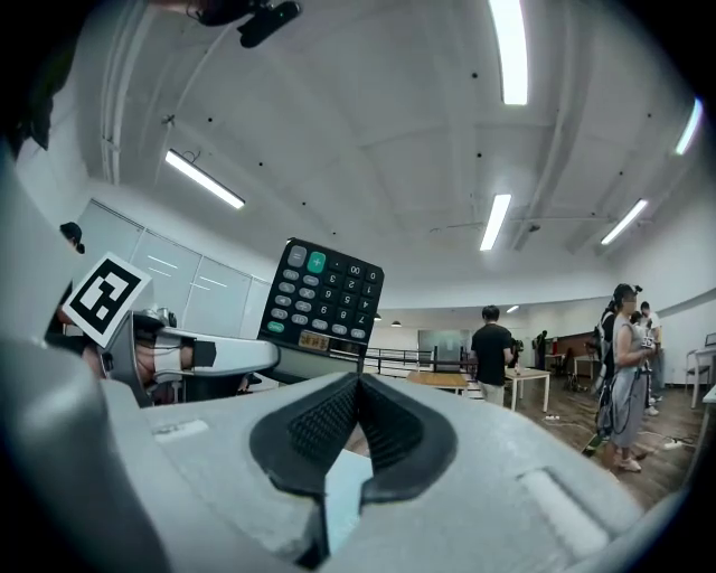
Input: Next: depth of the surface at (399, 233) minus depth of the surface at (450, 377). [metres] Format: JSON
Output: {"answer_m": 0.92}
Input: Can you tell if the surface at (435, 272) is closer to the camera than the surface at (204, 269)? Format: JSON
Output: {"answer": false}
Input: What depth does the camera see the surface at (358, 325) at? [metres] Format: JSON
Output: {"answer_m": 0.18}
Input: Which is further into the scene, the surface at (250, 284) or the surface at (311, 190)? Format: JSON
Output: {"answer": "surface at (250, 284)"}
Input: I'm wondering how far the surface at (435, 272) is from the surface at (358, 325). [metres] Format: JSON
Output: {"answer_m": 4.12}
